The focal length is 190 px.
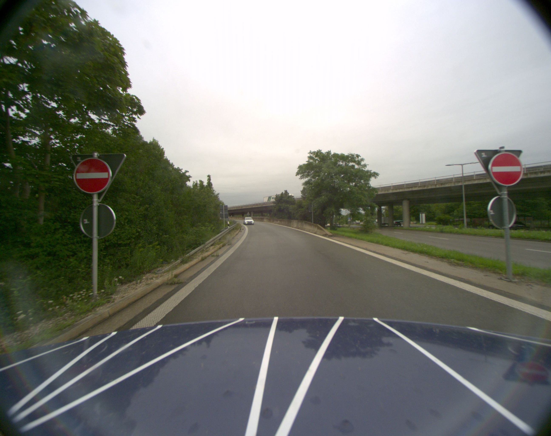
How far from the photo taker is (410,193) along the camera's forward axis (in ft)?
127

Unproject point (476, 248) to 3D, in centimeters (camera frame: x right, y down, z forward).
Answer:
(1176, 169, 1139)

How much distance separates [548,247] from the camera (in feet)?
36.2

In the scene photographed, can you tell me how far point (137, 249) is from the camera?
6367 mm

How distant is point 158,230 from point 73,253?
341cm

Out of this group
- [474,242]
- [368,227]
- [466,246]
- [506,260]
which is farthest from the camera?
[368,227]

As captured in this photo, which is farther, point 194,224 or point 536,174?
point 536,174

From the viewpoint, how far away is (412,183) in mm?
36930

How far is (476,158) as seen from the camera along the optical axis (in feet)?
14.7

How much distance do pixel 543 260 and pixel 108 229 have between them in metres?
15.0

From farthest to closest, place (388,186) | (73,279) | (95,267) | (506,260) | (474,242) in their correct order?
(388,186), (474,242), (506,260), (95,267), (73,279)

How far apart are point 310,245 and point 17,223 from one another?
399 inches

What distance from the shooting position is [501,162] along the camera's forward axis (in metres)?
4.41

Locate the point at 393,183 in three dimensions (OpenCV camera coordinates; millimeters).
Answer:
(23233, -7276, 38389)

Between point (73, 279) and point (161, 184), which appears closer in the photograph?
point (73, 279)

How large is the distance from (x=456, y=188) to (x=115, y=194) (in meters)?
45.4

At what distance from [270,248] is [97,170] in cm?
796

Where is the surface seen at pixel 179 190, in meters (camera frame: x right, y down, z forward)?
(-5.17, -1.57, 10.34)

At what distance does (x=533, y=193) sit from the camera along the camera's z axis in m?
36.1

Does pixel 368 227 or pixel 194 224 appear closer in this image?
pixel 194 224

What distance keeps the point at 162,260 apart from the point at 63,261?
380cm

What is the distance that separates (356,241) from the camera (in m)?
12.4

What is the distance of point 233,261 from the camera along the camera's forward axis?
7.75 meters
